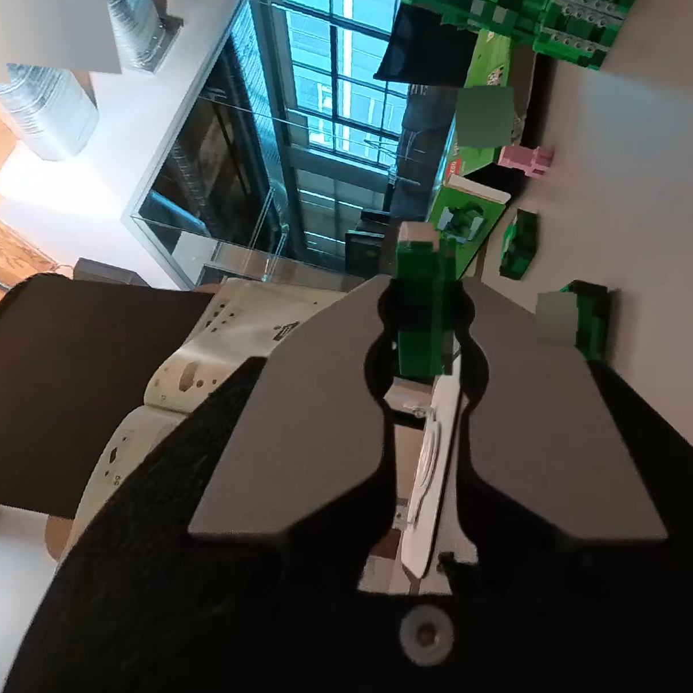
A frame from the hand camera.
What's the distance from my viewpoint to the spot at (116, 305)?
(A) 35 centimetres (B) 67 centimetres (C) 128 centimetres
B
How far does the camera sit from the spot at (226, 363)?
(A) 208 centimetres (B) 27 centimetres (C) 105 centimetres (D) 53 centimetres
D
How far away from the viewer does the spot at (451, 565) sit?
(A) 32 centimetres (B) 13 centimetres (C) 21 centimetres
A
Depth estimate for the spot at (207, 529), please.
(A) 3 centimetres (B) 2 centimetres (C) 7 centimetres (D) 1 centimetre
C
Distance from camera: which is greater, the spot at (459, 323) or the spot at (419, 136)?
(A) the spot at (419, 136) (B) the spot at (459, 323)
A
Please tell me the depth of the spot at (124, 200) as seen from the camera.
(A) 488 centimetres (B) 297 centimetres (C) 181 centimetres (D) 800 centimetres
B
